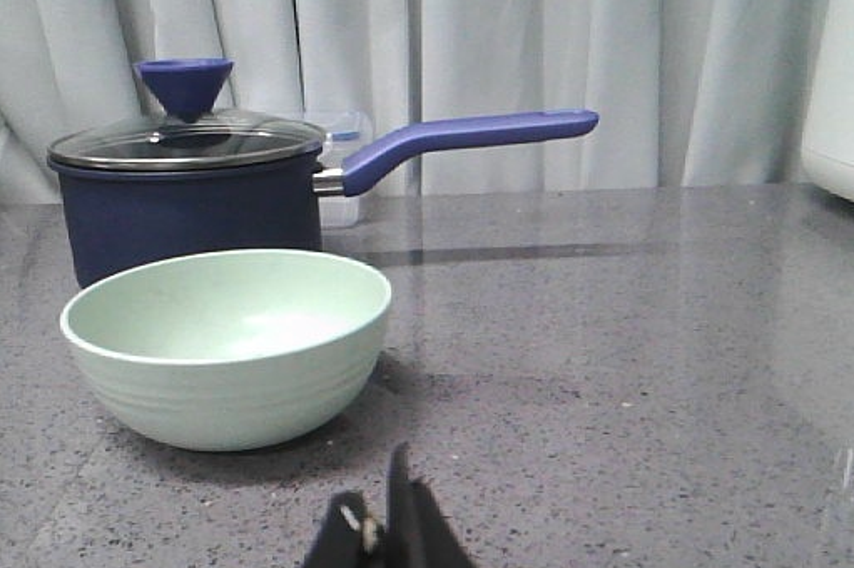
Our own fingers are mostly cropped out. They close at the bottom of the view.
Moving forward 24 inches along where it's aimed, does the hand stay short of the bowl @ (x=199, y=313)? no
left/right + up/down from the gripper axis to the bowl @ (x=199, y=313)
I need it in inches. left 3.4 and down 2.5
